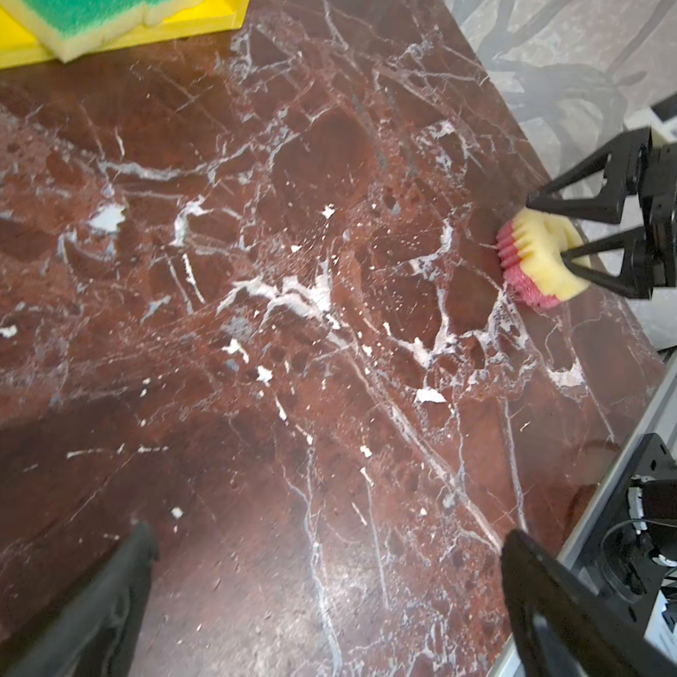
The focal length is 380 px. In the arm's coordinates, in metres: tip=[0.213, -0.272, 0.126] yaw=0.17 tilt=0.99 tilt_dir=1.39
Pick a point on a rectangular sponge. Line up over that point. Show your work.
Rectangular sponge: pixel (73, 26)
Going straight down, the gripper lands at: (209, 543)
Offset right in the picture: about -0.116 m
Offset up in the picture: about 0.251 m
Picture right, in the arm's axes = (cos(yaw), sin(yaw)) = (cos(0.17), sin(0.17)) = (0.986, 0.169)
Picture up, in the arm's axes = (-sin(yaw), cos(yaw)) = (-0.169, 0.986)
Move = offset right * picture right + offset up * picture up = -0.116 * (0.986, 0.169) + 0.251 * (-0.169, 0.986) = (-0.157, 0.228) m
New position = tip + move = (0.213, -0.272) + (-0.157, 0.228) = (0.056, -0.044) m
Distance to move = sqrt((-0.157)^2 + 0.228^2) = 0.277 m
Lined up before moving (within 0.02 m)? 0.277 >= 0.02, so no
